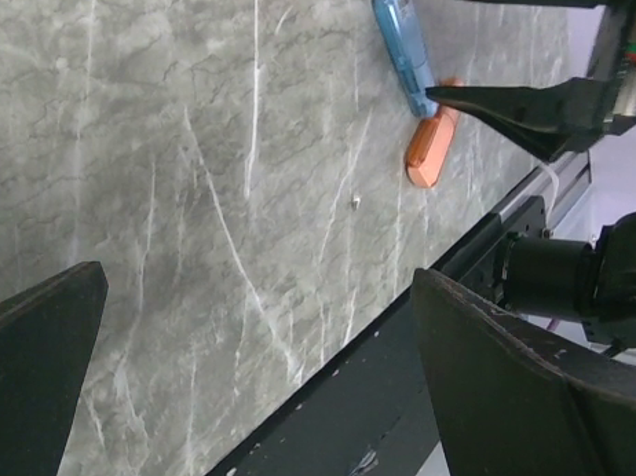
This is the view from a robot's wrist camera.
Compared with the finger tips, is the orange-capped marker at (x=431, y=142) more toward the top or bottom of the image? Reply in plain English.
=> The orange-capped marker at (x=431, y=142) is closer to the top edge than the finger tips.
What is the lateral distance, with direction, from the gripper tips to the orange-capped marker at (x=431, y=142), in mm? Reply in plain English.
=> Measured left/right from the fingertips, the orange-capped marker at (x=431, y=142) sits 99 mm right.
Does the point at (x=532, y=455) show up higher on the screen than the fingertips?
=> No.
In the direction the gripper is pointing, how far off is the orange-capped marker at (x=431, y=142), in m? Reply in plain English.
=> The forward distance from the fingertips along the gripper's pointing direction to the orange-capped marker at (x=431, y=142) is 0.167 m.
